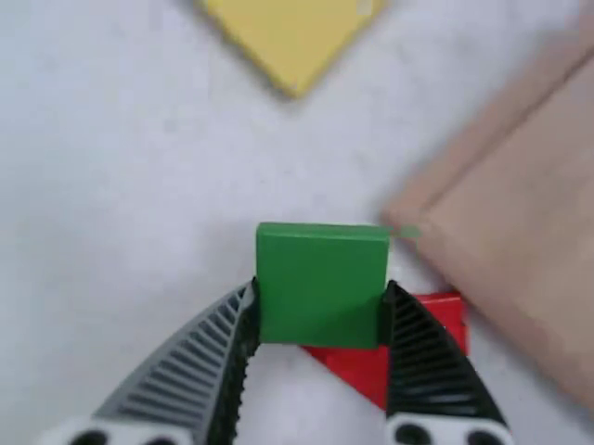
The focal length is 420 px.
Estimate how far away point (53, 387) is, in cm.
17.3
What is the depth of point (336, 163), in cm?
15.0
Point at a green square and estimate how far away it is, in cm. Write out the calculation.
Position in the image: (322, 269)
Endpoints: (259, 283), (383, 287)
Apparent span = √((383 − 259)² + (287 − 283)²) = 124 px
Actual span ≈ 3.5 cm
Depth = focal length × actual span / apparent span = 420 × 3.5 / 124 = 11.9 cm
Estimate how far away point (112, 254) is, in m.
0.164
